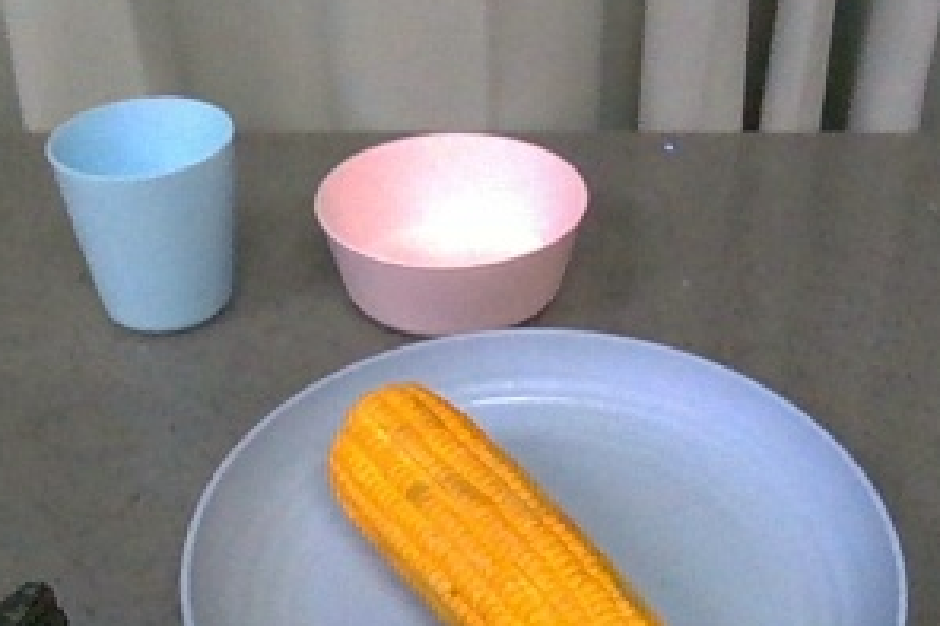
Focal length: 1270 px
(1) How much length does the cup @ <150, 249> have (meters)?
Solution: 0.101 m.
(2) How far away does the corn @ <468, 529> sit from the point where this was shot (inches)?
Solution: 15.0 in.
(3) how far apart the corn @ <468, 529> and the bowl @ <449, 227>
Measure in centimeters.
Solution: 24.6 cm.
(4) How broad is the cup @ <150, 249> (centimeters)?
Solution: 6.5 cm.
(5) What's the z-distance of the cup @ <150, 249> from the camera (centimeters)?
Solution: 51.9 cm.
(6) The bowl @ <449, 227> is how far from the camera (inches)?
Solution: 23.7 in.
